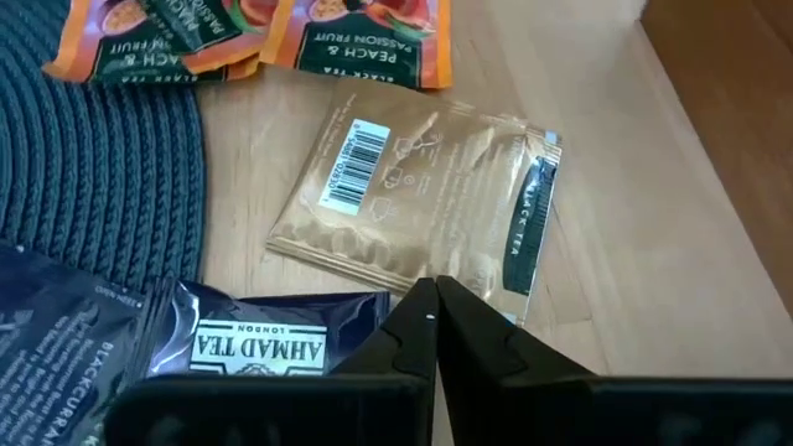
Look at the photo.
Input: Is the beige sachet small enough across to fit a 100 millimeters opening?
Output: yes
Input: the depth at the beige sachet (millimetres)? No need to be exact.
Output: I'd estimate 115 millimeters.
